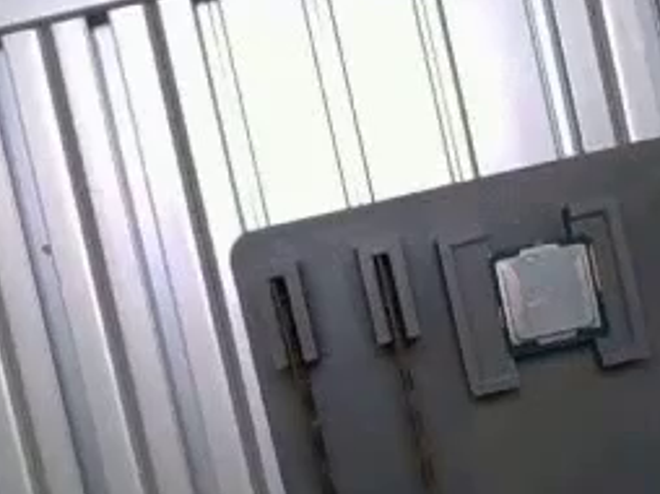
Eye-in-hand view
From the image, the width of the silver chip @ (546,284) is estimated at 3 cm.
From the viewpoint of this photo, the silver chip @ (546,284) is 36 cm away.
